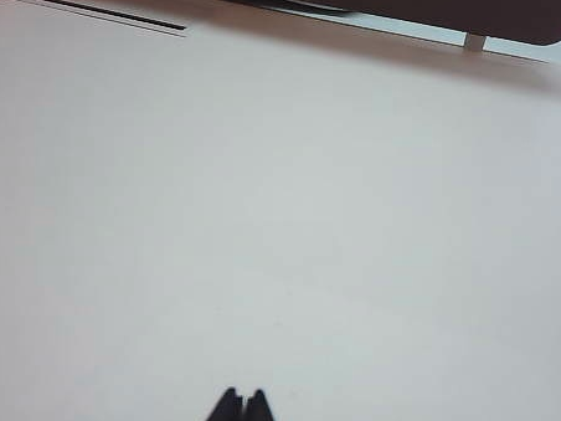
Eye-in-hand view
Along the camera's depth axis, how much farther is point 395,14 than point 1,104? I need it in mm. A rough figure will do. 212 millimetres, approximately.
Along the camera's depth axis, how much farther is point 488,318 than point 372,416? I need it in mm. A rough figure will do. 54 millimetres, approximately.
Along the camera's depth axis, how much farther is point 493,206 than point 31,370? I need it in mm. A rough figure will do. 139 millimetres, approximately.
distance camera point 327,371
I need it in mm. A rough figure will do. The depth is 270 millimetres.
